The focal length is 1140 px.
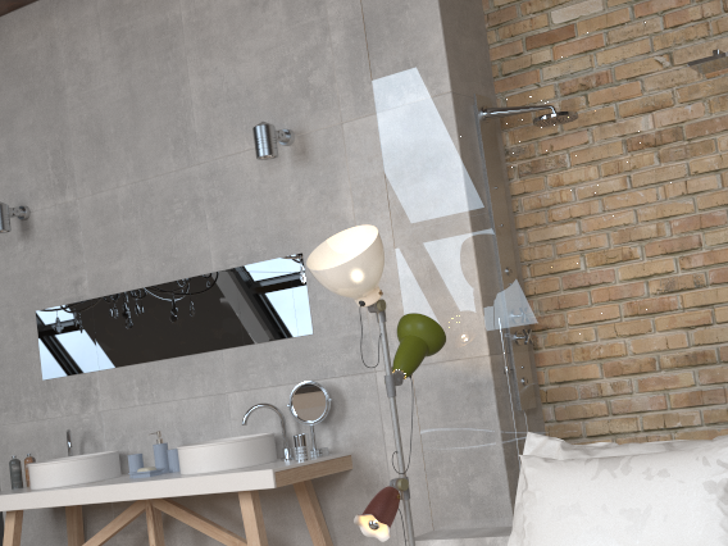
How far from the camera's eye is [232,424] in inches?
216

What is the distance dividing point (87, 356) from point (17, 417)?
662mm

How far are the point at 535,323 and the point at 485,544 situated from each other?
765 mm

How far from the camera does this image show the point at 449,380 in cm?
410

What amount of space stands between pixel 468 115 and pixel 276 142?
133 cm

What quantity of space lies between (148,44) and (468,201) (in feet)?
8.09

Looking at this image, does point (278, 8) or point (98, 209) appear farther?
point (98, 209)

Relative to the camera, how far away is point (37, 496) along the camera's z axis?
542 centimetres

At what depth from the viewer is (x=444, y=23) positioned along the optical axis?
13.5 ft

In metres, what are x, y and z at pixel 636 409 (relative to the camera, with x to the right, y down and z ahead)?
(0.90, 0.45, 3.71)

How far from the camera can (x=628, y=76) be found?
12.2 ft

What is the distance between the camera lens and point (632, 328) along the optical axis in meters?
3.72

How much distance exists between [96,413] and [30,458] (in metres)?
0.41

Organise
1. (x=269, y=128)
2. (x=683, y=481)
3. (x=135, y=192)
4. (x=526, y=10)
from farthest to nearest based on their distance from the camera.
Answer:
(x=135, y=192)
(x=269, y=128)
(x=526, y=10)
(x=683, y=481)

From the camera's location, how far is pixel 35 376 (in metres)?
6.28

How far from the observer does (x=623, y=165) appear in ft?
12.3

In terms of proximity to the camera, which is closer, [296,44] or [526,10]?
[526,10]

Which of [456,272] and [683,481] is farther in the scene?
[456,272]

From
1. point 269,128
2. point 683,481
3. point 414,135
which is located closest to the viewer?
point 683,481

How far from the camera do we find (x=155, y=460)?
5.51 metres

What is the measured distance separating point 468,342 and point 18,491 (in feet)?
9.06

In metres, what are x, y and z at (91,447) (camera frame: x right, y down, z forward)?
(-1.43, 0.92, 6.03)

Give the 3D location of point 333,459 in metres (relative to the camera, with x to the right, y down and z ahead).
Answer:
(-0.13, 0.82, 5.00)
